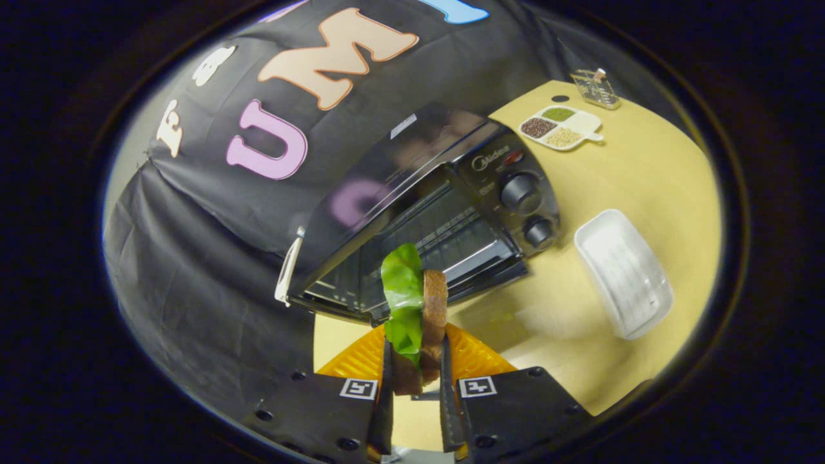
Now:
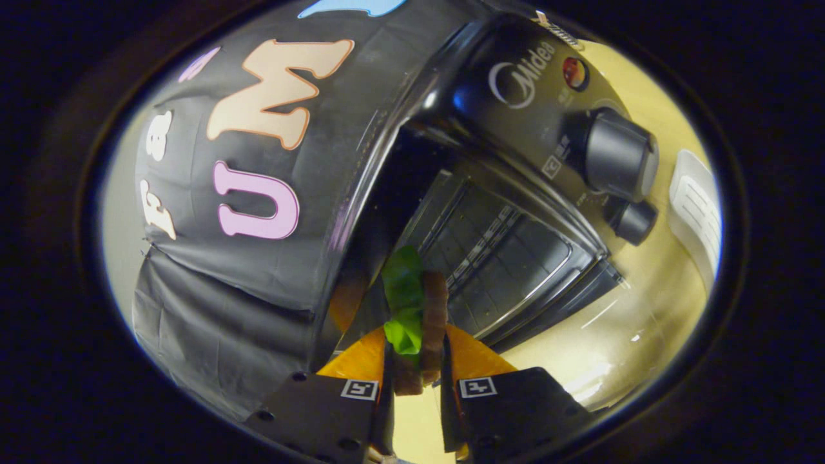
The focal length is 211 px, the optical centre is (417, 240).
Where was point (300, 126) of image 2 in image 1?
[340, 94]
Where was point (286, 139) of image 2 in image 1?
[323, 100]
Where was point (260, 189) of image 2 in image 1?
[279, 133]
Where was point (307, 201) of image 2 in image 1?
[315, 155]
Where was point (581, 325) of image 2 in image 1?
[487, 294]
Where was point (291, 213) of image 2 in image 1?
[295, 160]
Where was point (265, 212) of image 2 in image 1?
[273, 153]
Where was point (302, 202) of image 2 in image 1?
[310, 154]
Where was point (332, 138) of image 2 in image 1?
[360, 111]
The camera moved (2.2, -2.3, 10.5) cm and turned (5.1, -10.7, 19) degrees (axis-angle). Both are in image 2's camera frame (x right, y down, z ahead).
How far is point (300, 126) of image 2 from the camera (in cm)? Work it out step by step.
Match in image 1: (340, 94)
Lens distortion: too large to triangulate
Depth by eye ≈ 37.7 cm
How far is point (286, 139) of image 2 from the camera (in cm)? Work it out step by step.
Match in image 1: (323, 100)
Lens distortion: too large to triangulate
Depth by eye ≈ 38.8 cm
